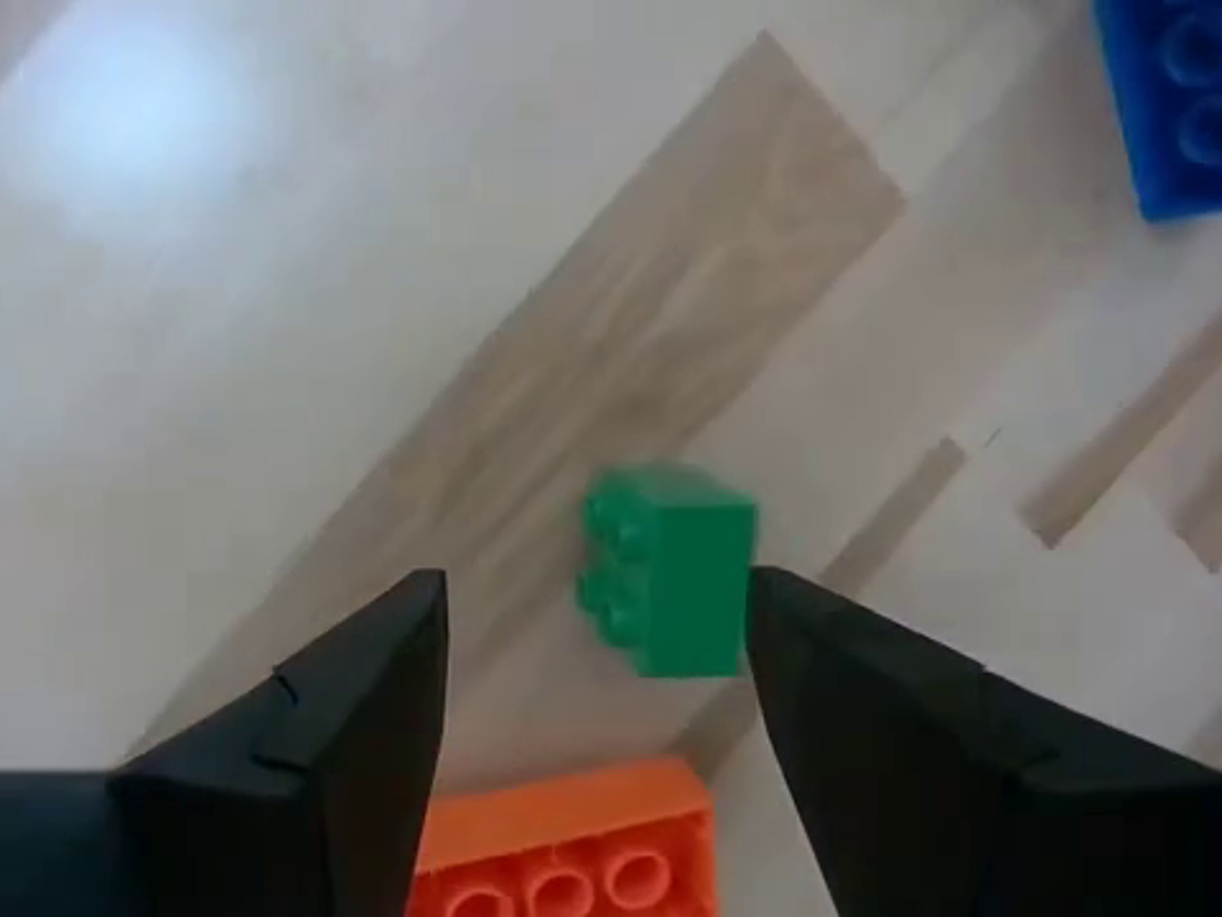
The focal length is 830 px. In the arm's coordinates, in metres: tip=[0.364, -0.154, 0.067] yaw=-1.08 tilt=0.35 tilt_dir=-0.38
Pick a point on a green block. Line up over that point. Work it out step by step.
Green block: at (660, 589)
Where the gripper would land: (493, 527)
Gap right in the image ≈ 0.021 m
Gap up in the image ≈ -0.007 m
Image right, in the arm's axes = (cos(yaw), sin(yaw)) = (cos(-1.08), sin(-1.08)) = (0.471, -0.882)
Image up, in the arm's axes = (-sin(yaw), cos(yaw)) = (0.882, 0.471)
Move = gap right × image right + gap up × image up = 0.021 × (0.471, -0.882) + (-0.007) × (0.882, 0.471) = (0.004, -0.022) m
New position = tip + move = (0.364, -0.154) + (0.004, -0.022) = (0.368, -0.176) m
Length of the move = √(0.004² + (-0.022)²) = 0.022 m
Lined up before the move (within 0.02 m)? 0.022 ≥ 0.02, so no
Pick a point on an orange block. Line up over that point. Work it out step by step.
Orange block: at (581, 844)
Where the gripper would land: (493, 527)
Gap right in the image ≈ 0.014 m
Gap up in the image ≈ -0.062 m
Image right, in the arm's axes = (cos(yaw), sin(yaw)) = (cos(-1.08), sin(-1.08)) = (0.471, -0.882)
Image up, in the arm's axes = (-sin(yaw), cos(yaw)) = (0.882, 0.471)
Move = gap right × image right + gap up × image up = 0.014 × (0.471, -0.882) + (-0.062) × (0.882, 0.471) = (-0.048, -0.042) m
New position = tip + move = (0.364, -0.154) + (-0.048, -0.042) = (0.316, -0.196) m
Length of the move = √((-0.048)² + (-0.042)²) = 0.064 m
Lined up before the move (within 0.02 m)? 0.064 ≥ 0.02, so no
